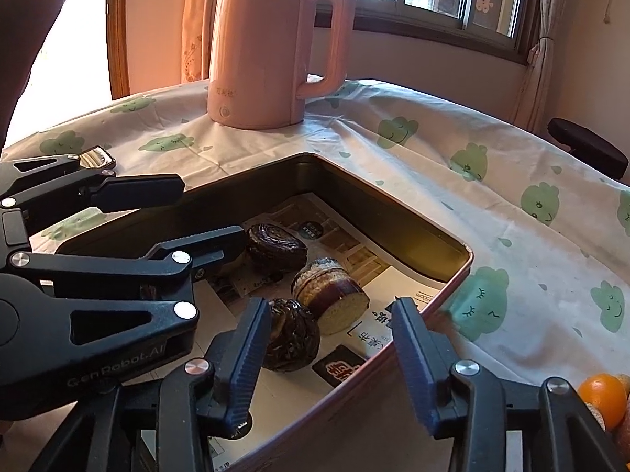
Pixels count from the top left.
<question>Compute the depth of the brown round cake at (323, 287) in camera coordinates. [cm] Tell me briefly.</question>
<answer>The camera is separated from the brown round cake at (323, 287) by 15.7 cm.</answer>
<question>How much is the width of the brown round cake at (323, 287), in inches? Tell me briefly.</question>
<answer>Side to side, the width of the brown round cake at (323, 287) is about 1.1 in.</answer>
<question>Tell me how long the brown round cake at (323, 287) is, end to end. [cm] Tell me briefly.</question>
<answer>Tip to tip, the brown round cake at (323, 287) measures about 4.0 cm.</answer>
